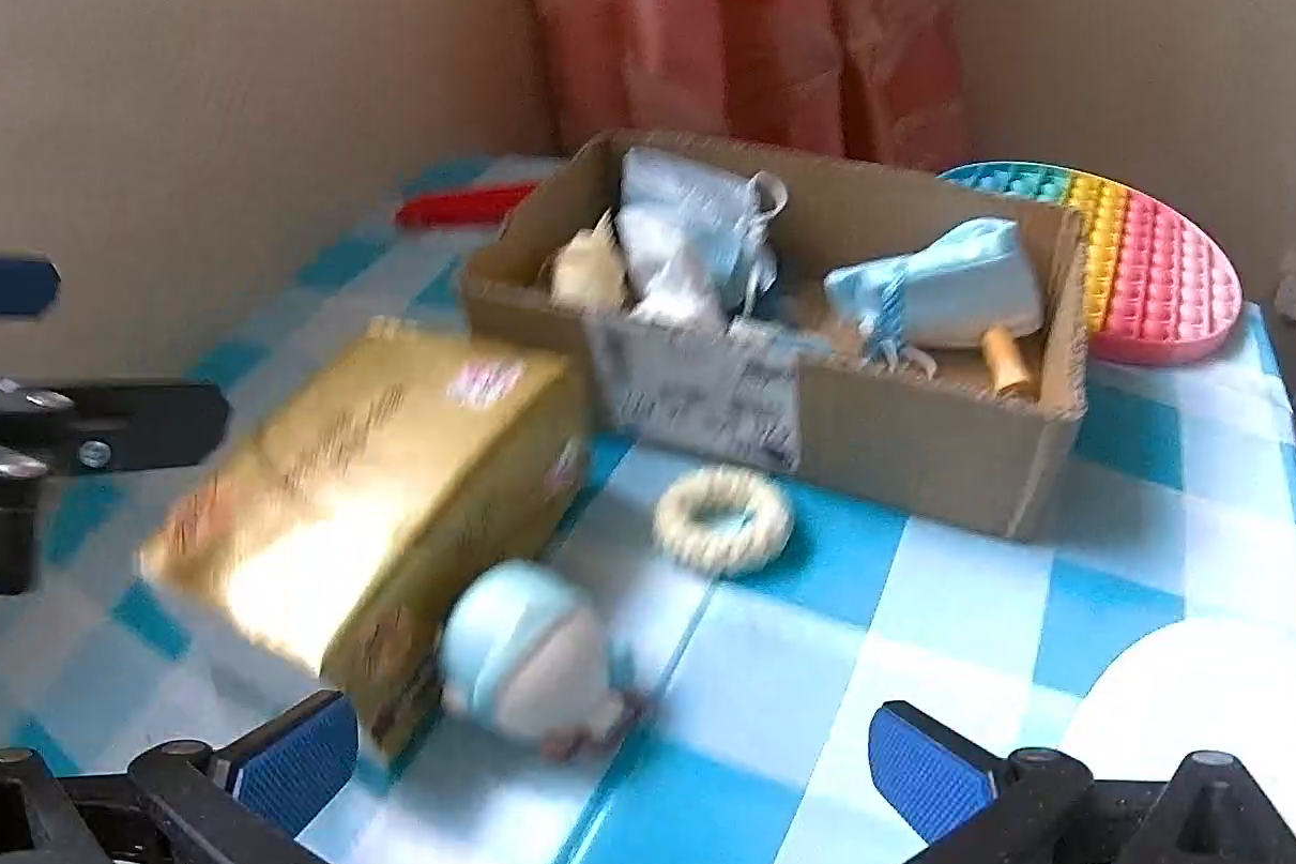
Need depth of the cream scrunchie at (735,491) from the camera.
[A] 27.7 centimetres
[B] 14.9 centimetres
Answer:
A
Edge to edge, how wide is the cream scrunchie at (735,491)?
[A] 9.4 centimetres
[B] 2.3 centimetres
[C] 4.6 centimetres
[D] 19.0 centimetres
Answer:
C
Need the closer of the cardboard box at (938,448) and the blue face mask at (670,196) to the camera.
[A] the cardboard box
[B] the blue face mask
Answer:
A
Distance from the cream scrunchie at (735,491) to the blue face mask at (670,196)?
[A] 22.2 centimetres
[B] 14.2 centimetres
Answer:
B
